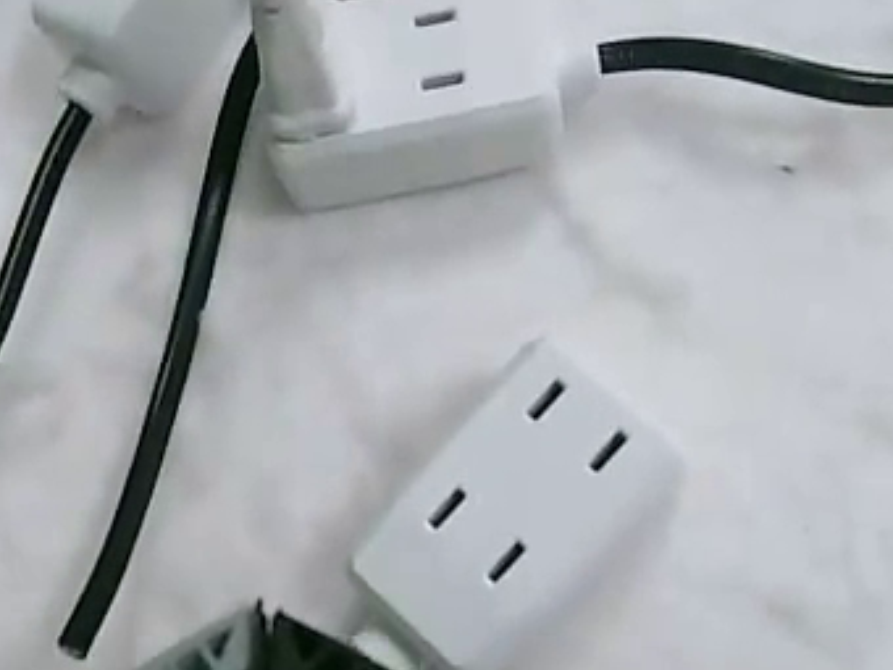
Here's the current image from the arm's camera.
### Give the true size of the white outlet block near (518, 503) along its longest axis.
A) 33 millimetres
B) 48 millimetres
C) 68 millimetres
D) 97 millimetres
B

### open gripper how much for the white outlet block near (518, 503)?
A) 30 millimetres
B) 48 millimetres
A

